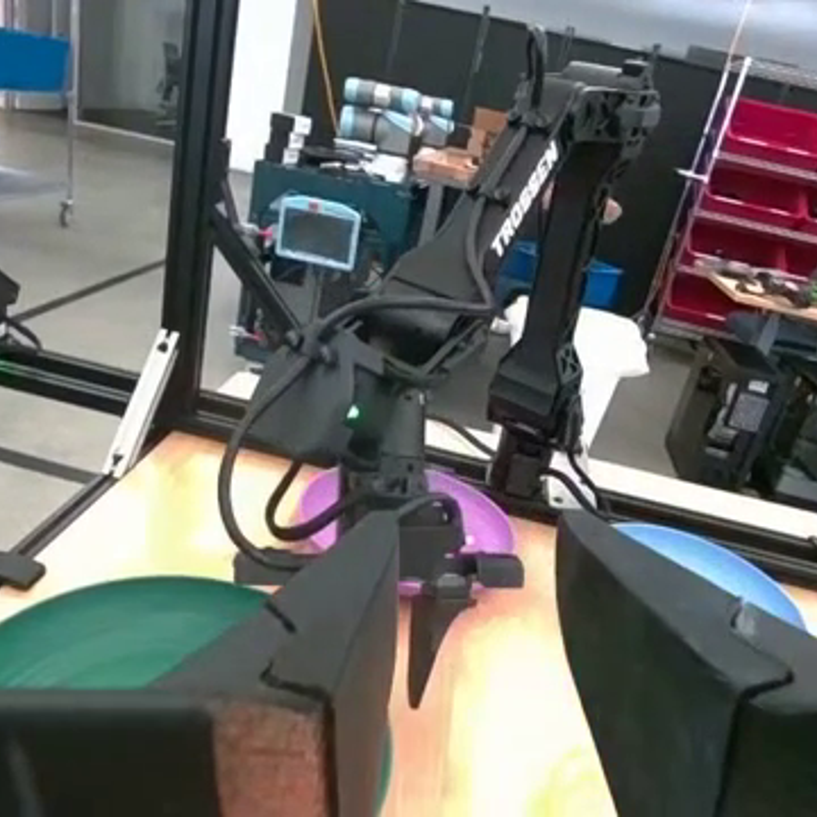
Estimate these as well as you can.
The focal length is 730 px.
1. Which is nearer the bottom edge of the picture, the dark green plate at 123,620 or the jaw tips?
the dark green plate at 123,620
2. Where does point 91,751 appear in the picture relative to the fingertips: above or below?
below
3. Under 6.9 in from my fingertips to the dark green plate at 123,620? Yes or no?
no
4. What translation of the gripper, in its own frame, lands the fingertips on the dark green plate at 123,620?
left by 7.0 in, down by 8.4 in, forward by 10.5 in
